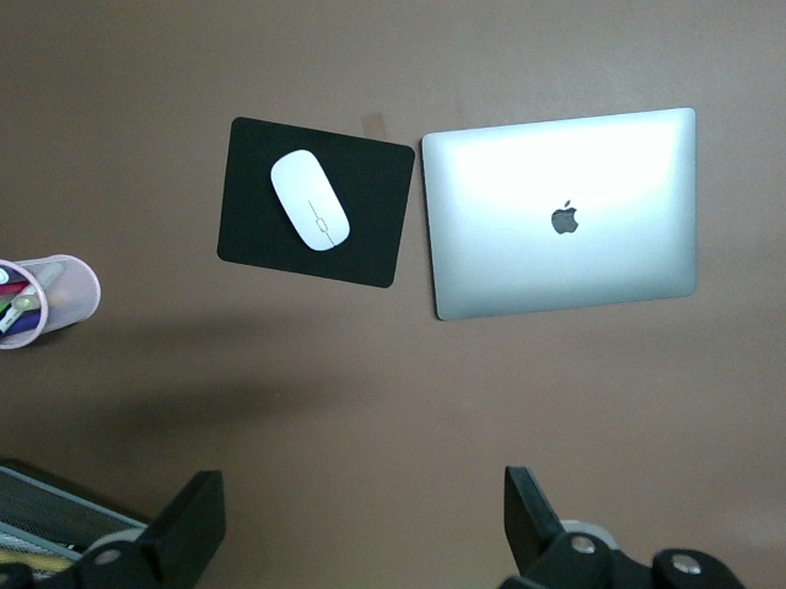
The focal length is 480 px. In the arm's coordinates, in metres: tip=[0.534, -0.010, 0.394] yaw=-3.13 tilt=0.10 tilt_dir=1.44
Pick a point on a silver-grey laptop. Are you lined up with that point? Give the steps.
Silver-grey laptop: at (558, 214)
Where the gripper would land: (392, 290)
Offset right in the image ≈ 0.189 m
Offset up in the image ≈ 0.084 m
Image right, in the arm's axes = (cos(yaw), sin(yaw)) = (cos(-3.13), sin(-3.13)) = (-1.000, -0.012)
Image up, in the arm's axes = (-sin(yaw), cos(yaw)) = (0.012, -1.000)
Move = offset right × image right + offset up × image up = 0.189 × (-1.000, -0.012) + 0.084 × (0.012, -1.000) = (-0.188, -0.086) m
Target = tip + move = (0.534, -0.010) + (-0.188, -0.086) = (0.346, -0.096) m
Length of the move = √((-0.188)² + (-0.086)²) = 0.207 m
Lined up (within 0.02 m)? 0.207 ≥ 0.02, so no
